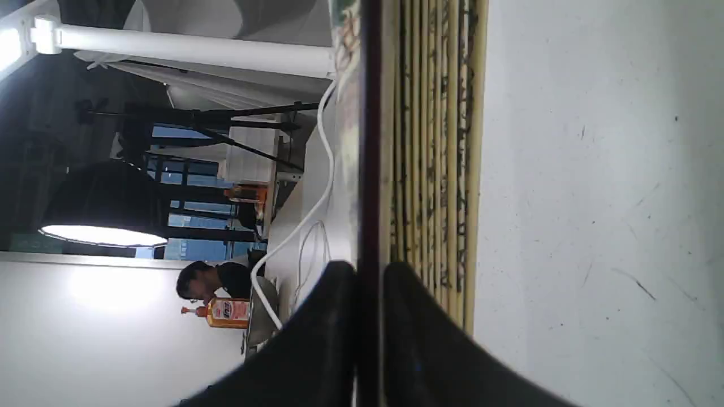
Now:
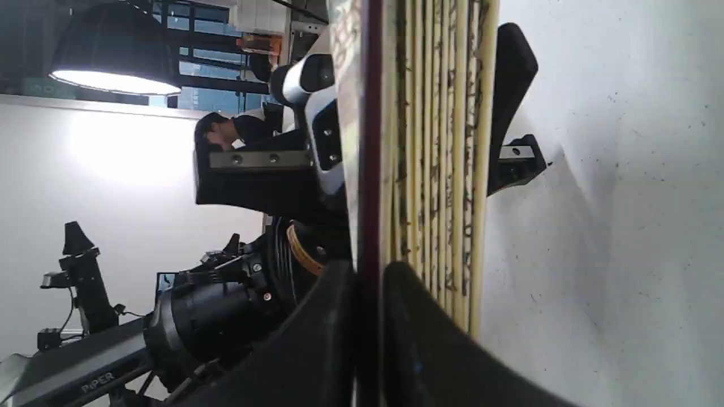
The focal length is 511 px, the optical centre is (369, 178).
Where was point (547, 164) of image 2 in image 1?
hidden
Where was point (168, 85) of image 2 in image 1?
[155, 236]
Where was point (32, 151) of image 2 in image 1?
[11, 308]
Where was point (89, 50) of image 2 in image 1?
[81, 206]
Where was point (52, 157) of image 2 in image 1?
[31, 313]
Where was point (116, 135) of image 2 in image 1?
[98, 288]
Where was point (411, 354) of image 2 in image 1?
on the gripper
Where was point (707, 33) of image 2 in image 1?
[514, 160]
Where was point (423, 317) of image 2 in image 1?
on the gripper
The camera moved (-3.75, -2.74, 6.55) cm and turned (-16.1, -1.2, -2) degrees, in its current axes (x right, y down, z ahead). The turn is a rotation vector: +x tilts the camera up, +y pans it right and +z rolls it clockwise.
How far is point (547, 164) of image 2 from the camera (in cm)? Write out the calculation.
In image 1: hidden, so can't triangulate
Depth ≈ 26.6 cm
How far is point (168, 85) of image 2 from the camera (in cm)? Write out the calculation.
In image 1: (155, 236)
Lens distortion: small
Without the rotation = (155, 236) rotated by (16.1, 1.2, 2) degrees = (166, 84)
Shift in x = 166 - 168 = -2 px, too small to triangulate
Depth ≈ 346.8 cm
